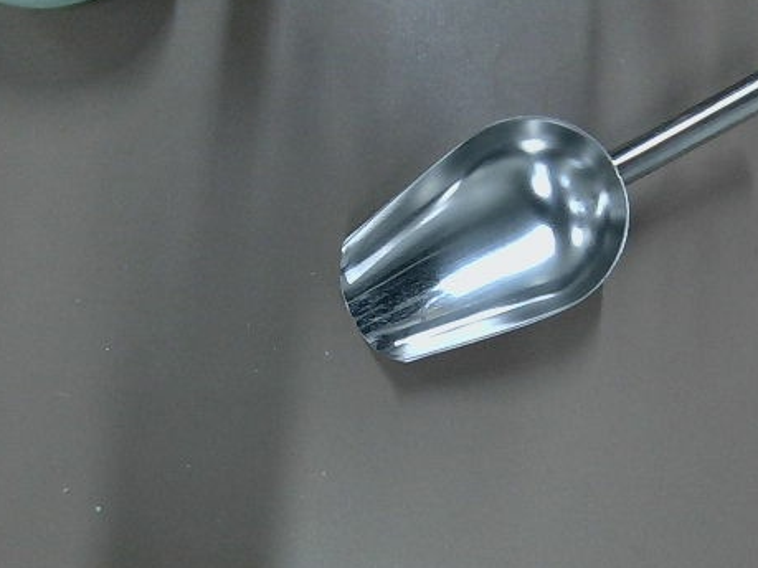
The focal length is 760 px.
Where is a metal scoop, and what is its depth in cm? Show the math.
Position in the image: (486, 246)
Edges: (358, 331), (717, 92)
Size in pixels = sqrt((717 - 358)^2 + (331 - 92)^2) = 431 px
Actual size: about 23.5 cm
Depth = focal length * actual size / size in pixels = 760 * 23.5 / 431 = 41.4 cm
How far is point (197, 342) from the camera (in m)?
0.40
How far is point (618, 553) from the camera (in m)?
0.40
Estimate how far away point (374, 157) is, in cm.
41.1
